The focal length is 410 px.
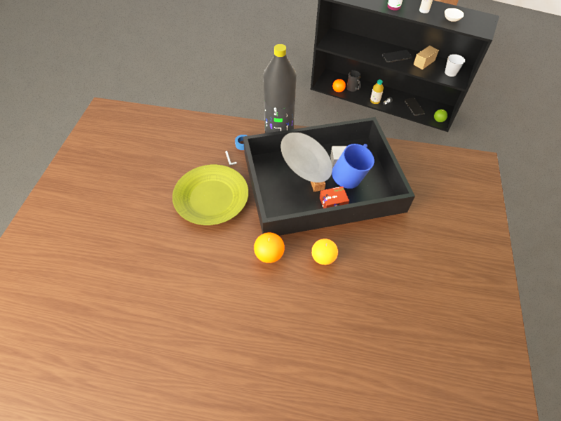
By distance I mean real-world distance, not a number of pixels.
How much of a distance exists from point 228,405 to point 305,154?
2.158 ft

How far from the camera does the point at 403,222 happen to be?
1093mm

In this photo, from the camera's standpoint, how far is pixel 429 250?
3.428 ft

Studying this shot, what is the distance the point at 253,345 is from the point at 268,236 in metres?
0.252

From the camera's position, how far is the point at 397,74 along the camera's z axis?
2.539 metres

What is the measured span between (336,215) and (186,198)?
1.354 feet

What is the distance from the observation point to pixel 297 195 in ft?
3.730

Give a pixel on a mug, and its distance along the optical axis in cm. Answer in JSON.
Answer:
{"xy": [356, 161], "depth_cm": 114.4}

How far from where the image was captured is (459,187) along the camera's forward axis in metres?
1.162

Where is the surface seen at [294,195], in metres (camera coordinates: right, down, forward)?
(0.038, -0.042, 1.137)

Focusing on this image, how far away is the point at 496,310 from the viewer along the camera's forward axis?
956mm

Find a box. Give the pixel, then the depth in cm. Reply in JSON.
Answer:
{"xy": [334, 197], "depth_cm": 109.0}

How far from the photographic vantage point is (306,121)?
2.468 metres

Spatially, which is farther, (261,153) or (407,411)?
(261,153)

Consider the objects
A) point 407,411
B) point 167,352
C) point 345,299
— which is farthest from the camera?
point 345,299

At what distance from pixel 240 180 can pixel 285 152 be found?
0.154 metres

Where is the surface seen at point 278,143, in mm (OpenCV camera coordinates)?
(-5, -198, 1202)

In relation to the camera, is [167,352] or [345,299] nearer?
[167,352]

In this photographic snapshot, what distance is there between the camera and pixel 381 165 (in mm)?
1203

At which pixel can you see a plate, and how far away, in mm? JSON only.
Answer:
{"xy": [210, 194], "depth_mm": 1134}
